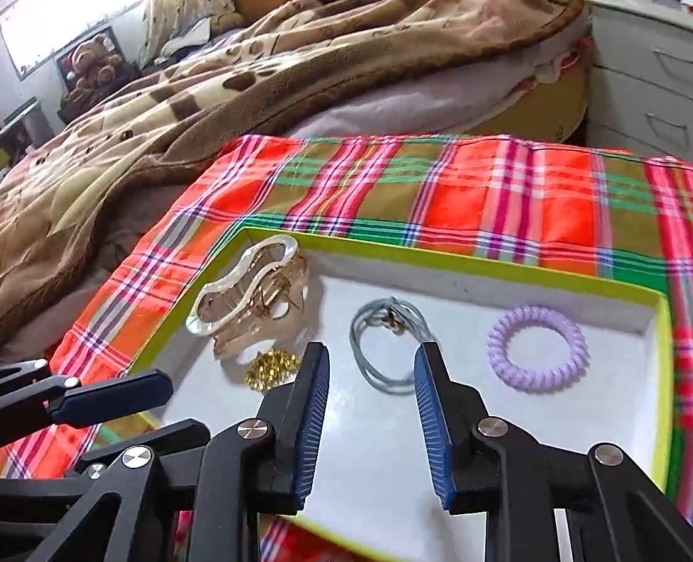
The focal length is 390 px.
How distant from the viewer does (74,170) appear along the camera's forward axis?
709mm

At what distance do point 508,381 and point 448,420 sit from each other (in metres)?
0.113

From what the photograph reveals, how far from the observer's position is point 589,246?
218 millimetres

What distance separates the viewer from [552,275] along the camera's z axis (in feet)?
0.592

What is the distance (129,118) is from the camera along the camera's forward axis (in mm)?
933

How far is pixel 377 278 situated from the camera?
0.243 m

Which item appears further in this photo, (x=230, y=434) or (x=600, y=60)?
(x=600, y=60)

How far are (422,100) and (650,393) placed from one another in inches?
19.85

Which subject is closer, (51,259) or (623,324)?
(623,324)

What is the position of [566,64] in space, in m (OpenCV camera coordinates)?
(0.467, -0.459, 0.633)

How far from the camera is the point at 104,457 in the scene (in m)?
0.106

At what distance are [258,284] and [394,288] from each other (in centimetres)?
8.4

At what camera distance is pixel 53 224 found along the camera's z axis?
0.621m

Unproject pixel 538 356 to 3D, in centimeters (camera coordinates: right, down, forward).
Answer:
(10.0, 4.1, 18.4)

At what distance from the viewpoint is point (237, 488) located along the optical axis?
6.3 cm

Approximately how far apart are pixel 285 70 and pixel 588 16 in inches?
26.60

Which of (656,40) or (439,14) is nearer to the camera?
(656,40)

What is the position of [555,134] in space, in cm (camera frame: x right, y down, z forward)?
(44.5, -30.9, 69.8)

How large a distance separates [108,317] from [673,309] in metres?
0.429

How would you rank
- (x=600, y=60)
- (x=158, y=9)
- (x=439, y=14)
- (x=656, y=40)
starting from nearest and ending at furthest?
1. (x=656, y=40)
2. (x=600, y=60)
3. (x=439, y=14)
4. (x=158, y=9)

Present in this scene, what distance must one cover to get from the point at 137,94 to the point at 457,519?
1484mm

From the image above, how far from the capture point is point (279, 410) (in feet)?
0.299

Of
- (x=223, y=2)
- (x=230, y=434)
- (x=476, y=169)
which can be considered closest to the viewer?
(x=230, y=434)
